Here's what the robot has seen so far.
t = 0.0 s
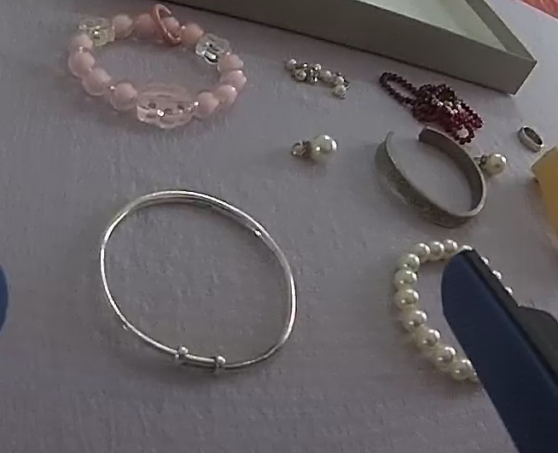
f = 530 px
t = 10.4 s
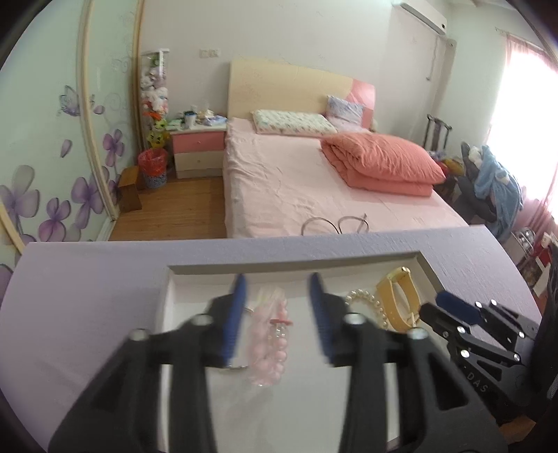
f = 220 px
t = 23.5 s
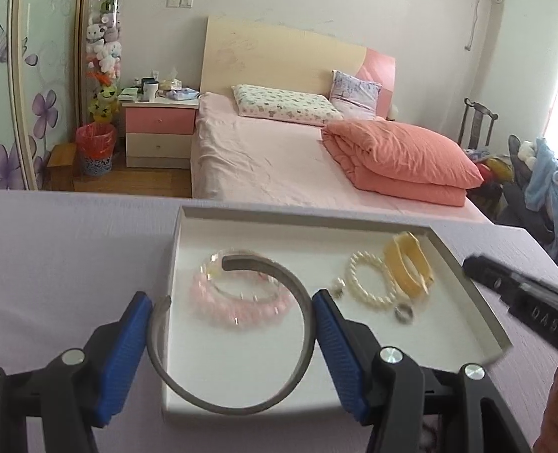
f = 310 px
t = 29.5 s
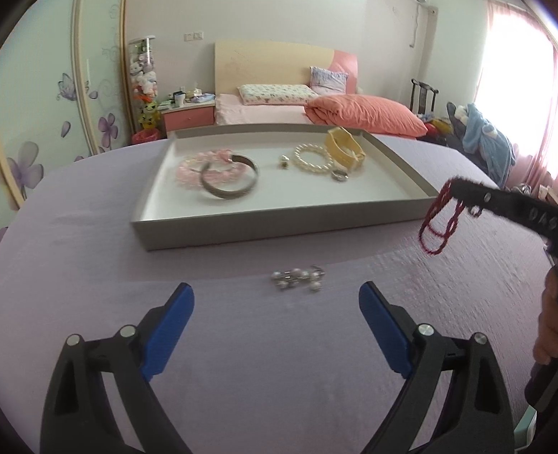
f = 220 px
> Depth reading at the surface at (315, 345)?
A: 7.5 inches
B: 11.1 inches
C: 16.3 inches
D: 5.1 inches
D
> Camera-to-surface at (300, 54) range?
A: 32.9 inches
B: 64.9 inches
B
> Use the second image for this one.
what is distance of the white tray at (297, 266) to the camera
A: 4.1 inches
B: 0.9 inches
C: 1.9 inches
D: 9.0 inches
D
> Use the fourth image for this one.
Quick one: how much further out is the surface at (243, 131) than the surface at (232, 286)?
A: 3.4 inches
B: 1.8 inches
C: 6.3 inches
C
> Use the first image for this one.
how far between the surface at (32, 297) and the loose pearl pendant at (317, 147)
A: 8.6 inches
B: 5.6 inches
B
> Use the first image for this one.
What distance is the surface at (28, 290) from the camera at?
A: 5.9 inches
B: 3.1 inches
A
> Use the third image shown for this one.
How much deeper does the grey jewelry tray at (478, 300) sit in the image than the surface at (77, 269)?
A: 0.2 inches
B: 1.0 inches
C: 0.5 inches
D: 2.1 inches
D
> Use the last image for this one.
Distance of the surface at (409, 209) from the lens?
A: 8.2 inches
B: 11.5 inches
A
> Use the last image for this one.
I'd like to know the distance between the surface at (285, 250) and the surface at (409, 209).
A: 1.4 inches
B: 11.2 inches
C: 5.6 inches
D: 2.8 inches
C
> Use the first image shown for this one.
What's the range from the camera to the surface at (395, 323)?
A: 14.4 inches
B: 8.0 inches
B
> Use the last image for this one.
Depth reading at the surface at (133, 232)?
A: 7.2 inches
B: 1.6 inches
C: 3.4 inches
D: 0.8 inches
A
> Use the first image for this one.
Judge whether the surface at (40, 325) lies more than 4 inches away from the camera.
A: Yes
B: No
A
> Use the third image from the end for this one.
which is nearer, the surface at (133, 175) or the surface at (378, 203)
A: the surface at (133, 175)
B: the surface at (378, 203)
B
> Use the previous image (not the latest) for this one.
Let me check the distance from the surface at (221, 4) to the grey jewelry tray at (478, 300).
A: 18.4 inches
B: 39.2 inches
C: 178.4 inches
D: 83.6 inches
D
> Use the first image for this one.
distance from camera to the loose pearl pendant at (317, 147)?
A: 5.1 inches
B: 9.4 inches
B
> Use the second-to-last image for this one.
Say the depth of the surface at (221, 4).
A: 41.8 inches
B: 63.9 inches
B
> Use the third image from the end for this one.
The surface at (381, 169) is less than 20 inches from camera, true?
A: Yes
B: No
B
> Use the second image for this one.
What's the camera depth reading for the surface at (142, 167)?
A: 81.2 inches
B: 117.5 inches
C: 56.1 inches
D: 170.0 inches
C
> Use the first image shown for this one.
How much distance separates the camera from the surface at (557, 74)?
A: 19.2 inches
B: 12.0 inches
A
